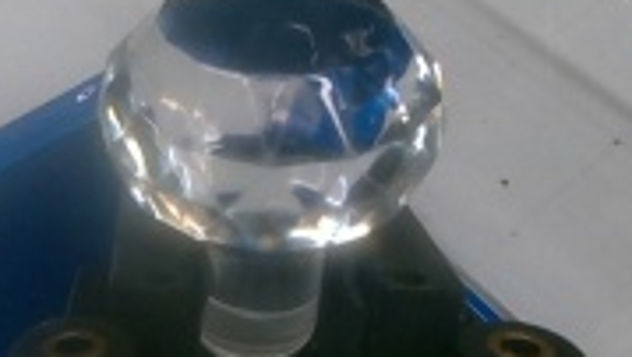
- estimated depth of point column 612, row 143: 0.187 metres
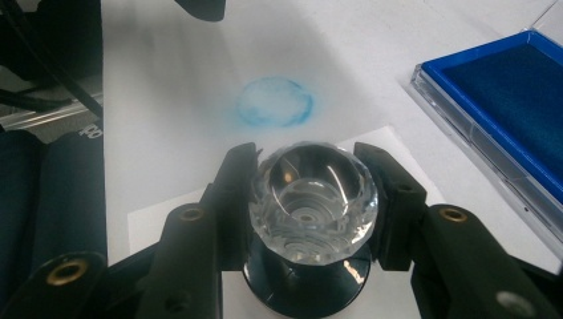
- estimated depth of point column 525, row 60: 0.173 metres
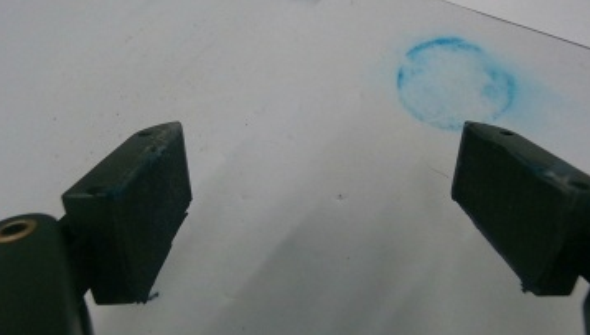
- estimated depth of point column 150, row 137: 0.091 metres
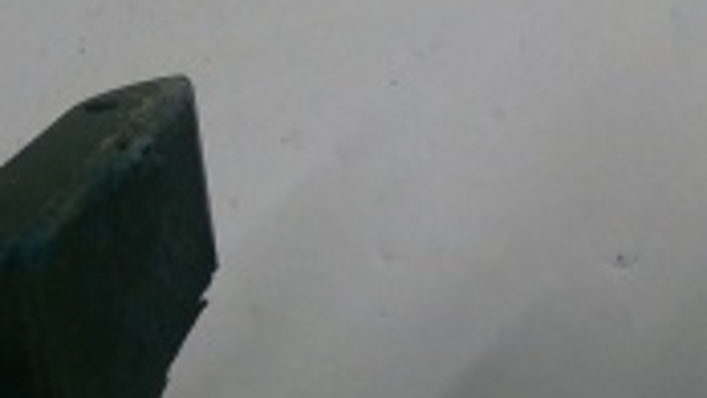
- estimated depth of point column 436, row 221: 0.139 metres
